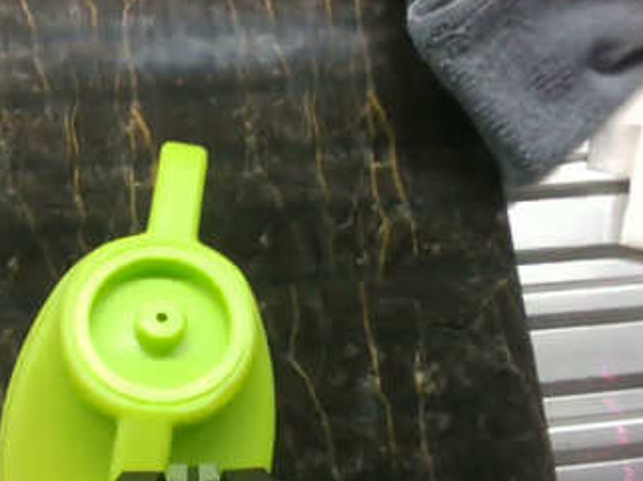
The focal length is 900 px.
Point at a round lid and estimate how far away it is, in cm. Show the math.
Pixel: (160, 334)
Endpoints: (66, 326), (254, 331)
Apparent span = √((254 − 66)² + (331 − 326)²) = 188 px
Real span ≈ 7.4 cm
Distance = focal length × real span / apparent span = 900 × 7.4 / 188 = 35.4 cm
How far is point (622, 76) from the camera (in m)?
0.556
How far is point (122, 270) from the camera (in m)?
0.367
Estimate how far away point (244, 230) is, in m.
0.536
